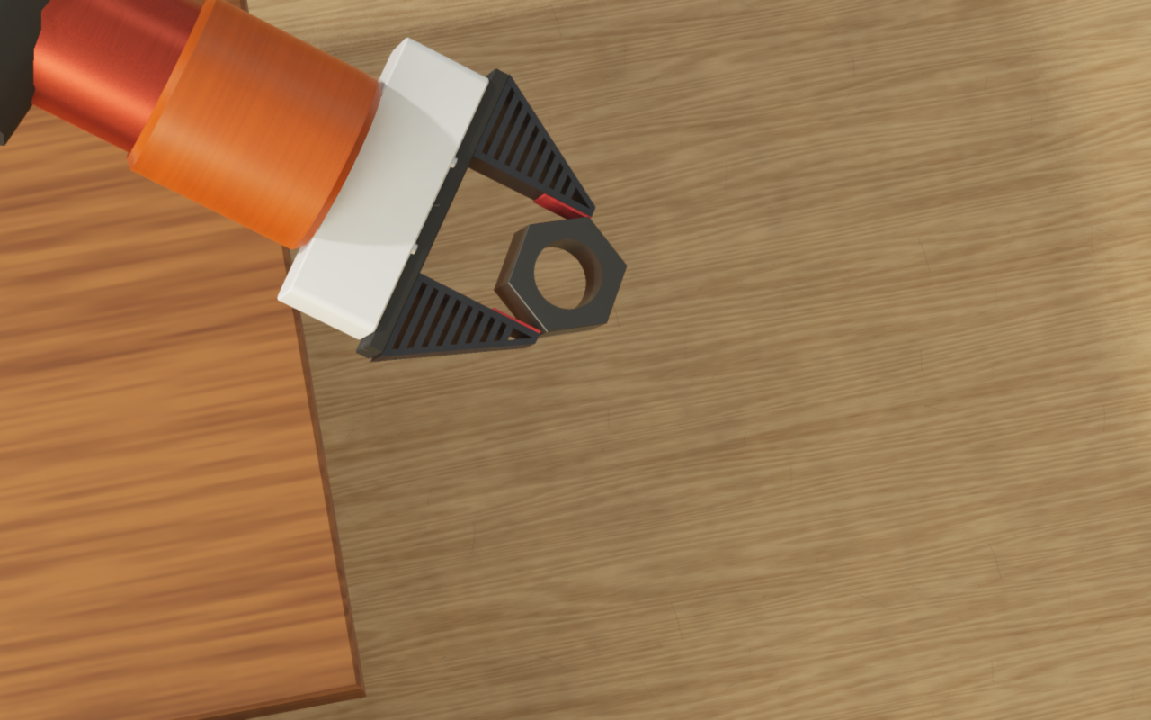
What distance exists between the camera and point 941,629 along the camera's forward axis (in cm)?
191.3

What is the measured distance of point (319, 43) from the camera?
6.640 ft

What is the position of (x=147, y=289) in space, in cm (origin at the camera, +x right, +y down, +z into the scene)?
(-19.4, -3.2, 127.4)

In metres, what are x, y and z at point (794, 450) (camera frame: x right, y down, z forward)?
(0.152, 0.063, 1.945)

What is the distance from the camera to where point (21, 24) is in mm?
924

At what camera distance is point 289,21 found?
202.8 cm

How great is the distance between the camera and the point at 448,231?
1.987m

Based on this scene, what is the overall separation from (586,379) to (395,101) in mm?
993

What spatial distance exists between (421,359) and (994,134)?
44.0 cm

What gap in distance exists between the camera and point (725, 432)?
1949 mm

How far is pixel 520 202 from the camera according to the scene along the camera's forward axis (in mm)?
1992

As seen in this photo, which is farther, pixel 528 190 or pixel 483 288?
pixel 483 288

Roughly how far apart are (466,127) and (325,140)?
59 mm

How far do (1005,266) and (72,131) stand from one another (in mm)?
871

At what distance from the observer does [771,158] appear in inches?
78.73

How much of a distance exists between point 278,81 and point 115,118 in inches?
2.21

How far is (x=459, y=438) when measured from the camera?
6.393 feet

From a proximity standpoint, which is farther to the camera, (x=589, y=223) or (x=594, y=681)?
(x=594, y=681)

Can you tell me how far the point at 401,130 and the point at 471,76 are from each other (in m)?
0.032

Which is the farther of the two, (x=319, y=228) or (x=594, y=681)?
(x=594, y=681)

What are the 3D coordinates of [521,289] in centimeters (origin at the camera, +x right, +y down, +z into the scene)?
(-1.9, -2.5, 98.2)
